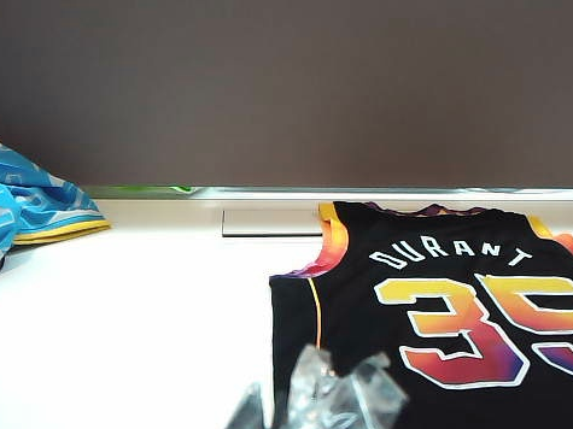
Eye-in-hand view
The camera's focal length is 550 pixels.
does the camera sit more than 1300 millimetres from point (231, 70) no
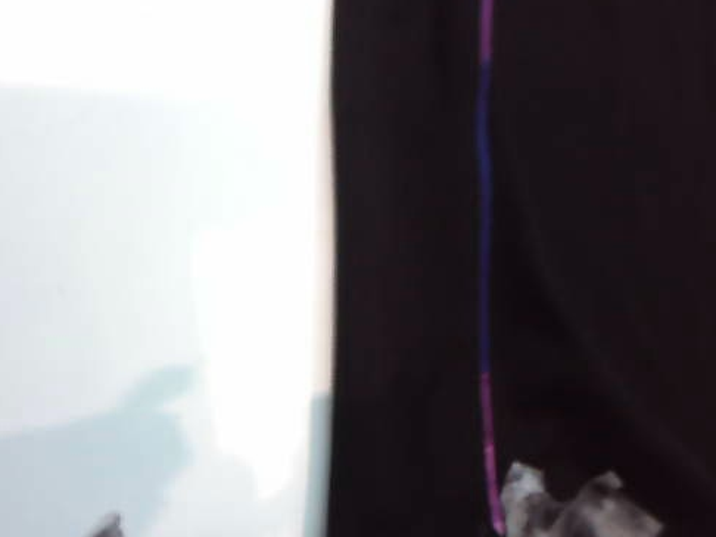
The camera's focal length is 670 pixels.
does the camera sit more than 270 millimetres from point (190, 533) no
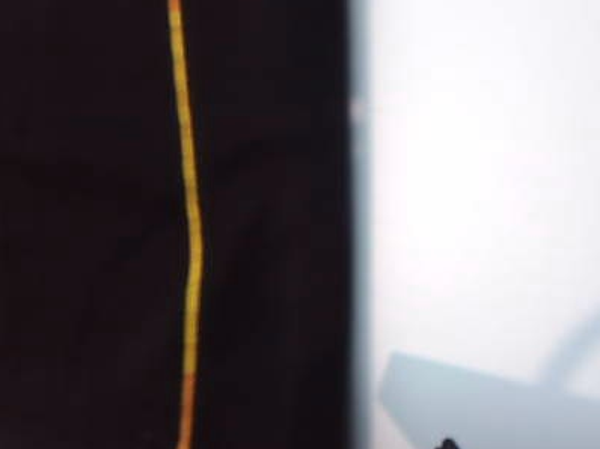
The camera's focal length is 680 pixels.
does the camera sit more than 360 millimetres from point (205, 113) no
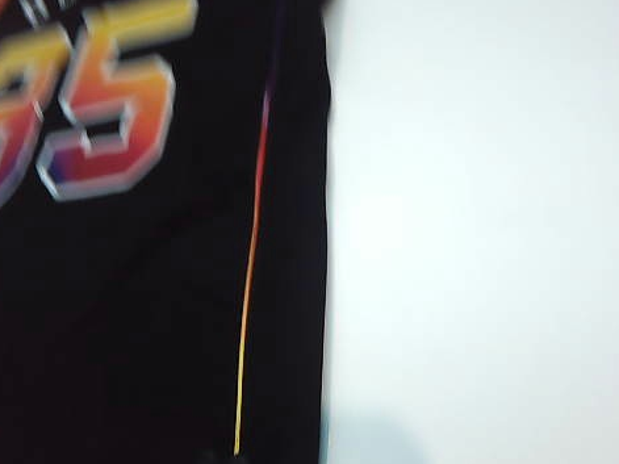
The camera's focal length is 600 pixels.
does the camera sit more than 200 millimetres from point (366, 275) yes
